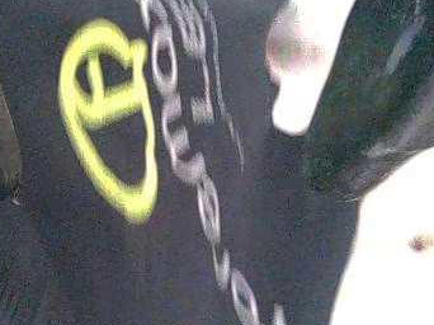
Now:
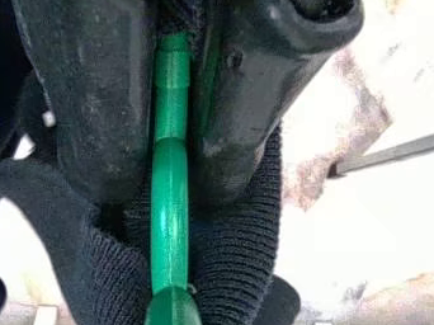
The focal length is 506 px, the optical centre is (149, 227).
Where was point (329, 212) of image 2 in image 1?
[409, 282]
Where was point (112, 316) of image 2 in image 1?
moved
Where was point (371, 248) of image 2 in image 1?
out of view
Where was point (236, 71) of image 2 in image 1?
on the gripper
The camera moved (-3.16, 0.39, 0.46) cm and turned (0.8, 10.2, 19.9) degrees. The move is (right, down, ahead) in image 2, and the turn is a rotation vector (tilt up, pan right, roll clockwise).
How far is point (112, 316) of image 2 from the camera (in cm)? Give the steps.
Match in image 1: it moved, so can't triangulate
Estimated depth ≈ 8.3 cm
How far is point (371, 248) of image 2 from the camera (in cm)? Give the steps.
Match in image 1: out of view, so can't triangulate
Estimated depth ≈ 99.0 cm
